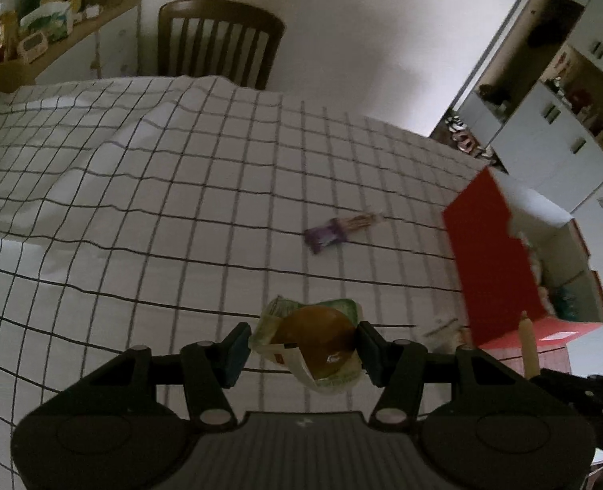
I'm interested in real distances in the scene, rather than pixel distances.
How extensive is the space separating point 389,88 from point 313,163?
3.005 feet

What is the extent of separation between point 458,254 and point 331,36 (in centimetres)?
91.4

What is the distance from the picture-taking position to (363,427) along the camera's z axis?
55mm

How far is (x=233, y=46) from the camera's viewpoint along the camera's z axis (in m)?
0.837

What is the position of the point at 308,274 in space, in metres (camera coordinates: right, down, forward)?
(0.007, 0.028, 0.290)

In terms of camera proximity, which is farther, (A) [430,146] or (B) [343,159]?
(A) [430,146]

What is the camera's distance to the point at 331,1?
75.1cm

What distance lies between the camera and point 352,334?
0.133 metres

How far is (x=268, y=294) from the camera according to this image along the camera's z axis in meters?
0.267

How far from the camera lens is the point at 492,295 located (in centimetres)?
28.5

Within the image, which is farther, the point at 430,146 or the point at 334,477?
the point at 430,146

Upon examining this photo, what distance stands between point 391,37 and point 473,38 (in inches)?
13.65

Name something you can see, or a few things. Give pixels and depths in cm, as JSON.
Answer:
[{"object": "wrapper", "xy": [315, 343], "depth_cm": 12.9}]

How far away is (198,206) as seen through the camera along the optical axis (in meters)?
0.297

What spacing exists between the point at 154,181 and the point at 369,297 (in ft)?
0.862

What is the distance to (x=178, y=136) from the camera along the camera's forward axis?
1.131 ft

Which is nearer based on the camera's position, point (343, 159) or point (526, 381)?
point (526, 381)

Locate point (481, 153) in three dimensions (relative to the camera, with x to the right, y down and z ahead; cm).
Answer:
(153.0, -79.6, 214.0)
